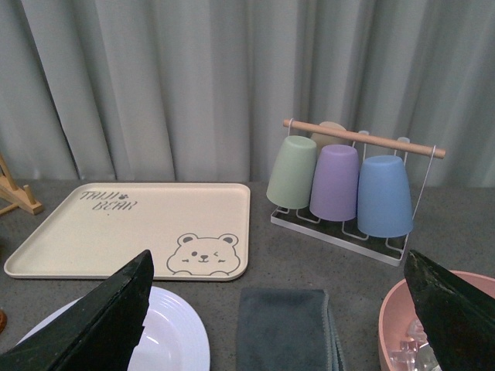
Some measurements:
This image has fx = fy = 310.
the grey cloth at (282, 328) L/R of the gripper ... right
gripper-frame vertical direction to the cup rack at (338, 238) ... down
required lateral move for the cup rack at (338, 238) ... right
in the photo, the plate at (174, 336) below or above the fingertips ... below
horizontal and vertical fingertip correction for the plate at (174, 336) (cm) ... left 9.4; down 25.9
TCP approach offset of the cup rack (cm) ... 33.0
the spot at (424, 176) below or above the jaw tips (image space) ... above
